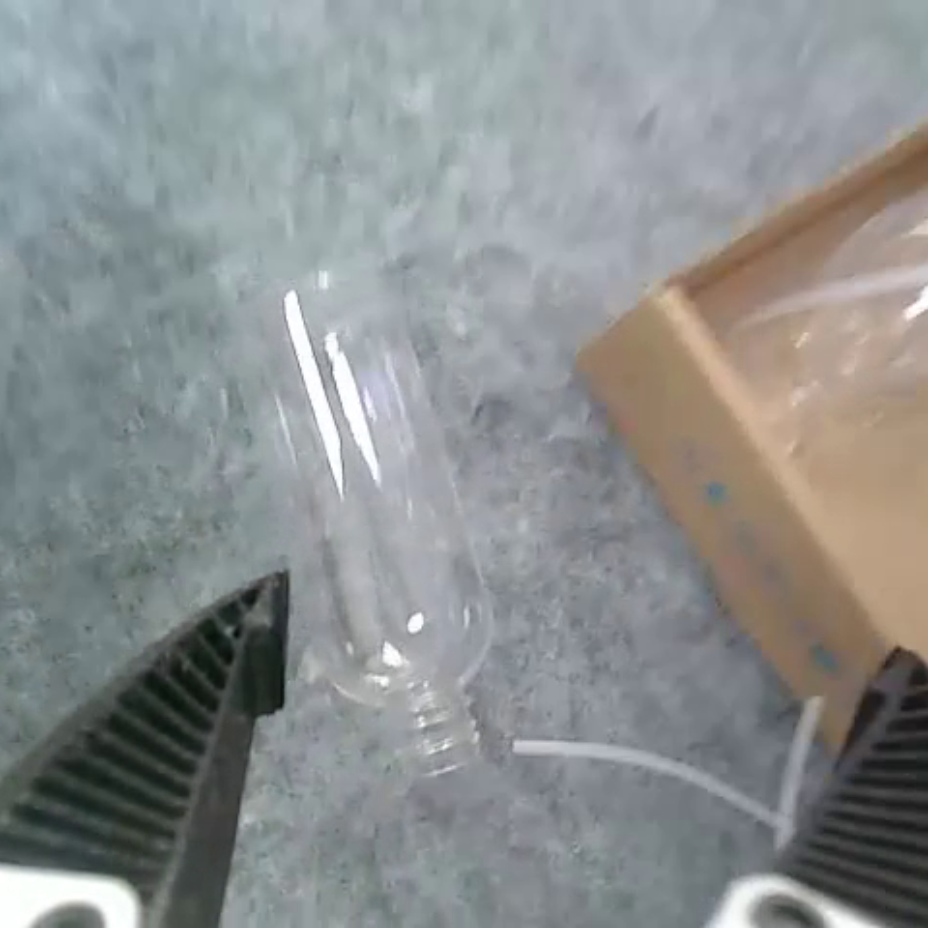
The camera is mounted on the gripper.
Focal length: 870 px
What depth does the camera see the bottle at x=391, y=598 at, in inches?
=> Somewhere near 9 inches.
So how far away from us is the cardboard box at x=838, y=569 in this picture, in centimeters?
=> It's about 19 centimeters away.
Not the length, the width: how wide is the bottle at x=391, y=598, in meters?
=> That'd be about 0.04 meters.
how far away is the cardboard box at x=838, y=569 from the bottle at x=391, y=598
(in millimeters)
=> Around 104 millimeters.
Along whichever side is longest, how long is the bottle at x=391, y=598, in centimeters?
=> It's 14 centimeters long.
